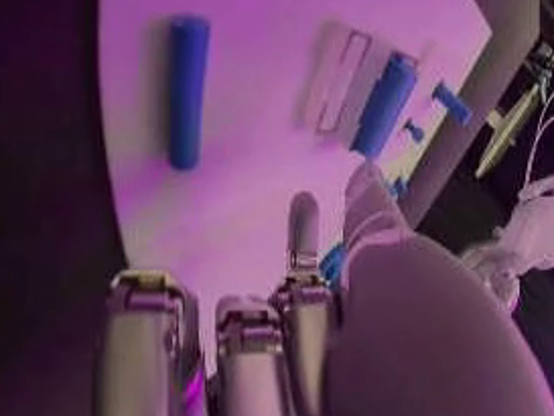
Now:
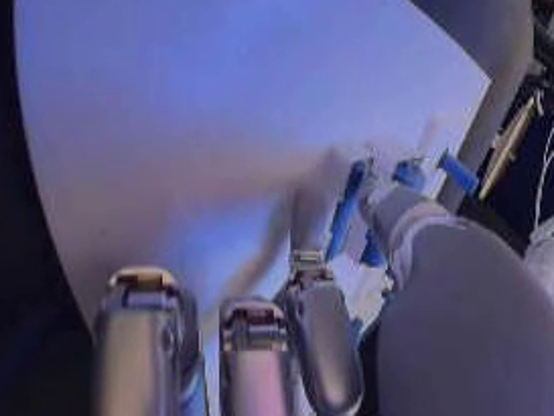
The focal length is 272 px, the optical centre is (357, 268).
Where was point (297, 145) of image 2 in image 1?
[310, 1]
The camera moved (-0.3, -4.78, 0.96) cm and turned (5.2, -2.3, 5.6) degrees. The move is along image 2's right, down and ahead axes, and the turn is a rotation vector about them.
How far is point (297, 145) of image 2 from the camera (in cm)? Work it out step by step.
Same point in image 1: (310, 1)
Lens distortion: too large to triangulate
Depth ≈ 10.2 cm
